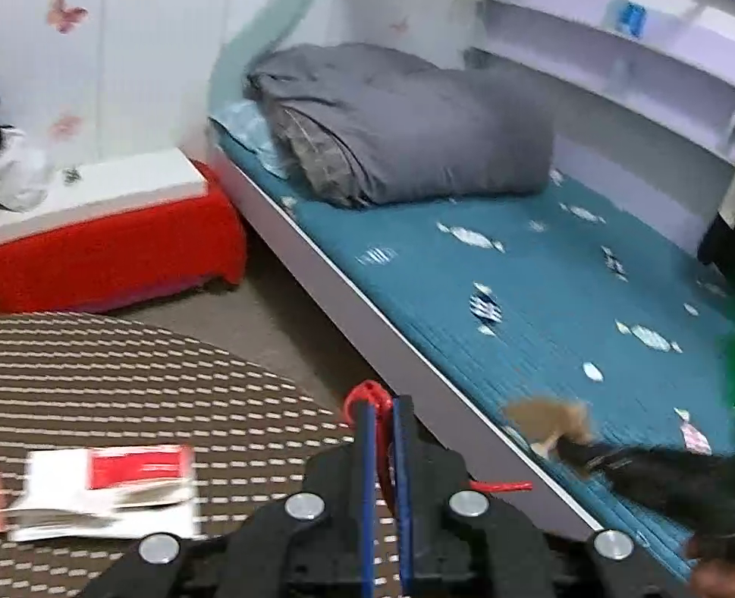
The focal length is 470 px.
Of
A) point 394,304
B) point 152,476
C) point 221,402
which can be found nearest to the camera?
point 152,476

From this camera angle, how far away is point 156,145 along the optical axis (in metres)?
1.365

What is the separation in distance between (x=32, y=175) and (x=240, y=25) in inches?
31.29

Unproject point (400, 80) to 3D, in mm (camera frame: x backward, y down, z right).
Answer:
(-1257, -640, 95)

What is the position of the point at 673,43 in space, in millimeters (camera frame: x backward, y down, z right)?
(-1162, -875, 1045)

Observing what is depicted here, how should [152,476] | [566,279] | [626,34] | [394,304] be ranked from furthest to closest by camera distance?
[626,34] → [566,279] → [394,304] → [152,476]

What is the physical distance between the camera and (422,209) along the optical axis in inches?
47.71

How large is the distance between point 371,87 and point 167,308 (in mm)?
895

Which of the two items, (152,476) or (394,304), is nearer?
(152,476)

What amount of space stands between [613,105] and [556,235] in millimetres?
663

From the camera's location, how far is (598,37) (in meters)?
1.361

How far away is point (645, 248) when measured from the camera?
4.249ft

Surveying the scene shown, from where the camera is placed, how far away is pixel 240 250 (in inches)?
54.80

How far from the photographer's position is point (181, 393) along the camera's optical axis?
0.293m

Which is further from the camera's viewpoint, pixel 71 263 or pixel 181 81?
pixel 181 81

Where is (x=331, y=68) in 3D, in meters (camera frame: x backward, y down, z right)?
(-1.280, -0.691, -0.112)

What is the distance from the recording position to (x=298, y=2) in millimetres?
1315

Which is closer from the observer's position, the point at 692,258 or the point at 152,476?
the point at 152,476

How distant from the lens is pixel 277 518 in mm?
73

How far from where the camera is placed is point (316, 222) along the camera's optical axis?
3.515ft

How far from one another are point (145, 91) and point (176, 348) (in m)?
1.269

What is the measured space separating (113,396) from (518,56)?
1.903 meters

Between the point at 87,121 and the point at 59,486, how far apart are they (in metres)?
1.355
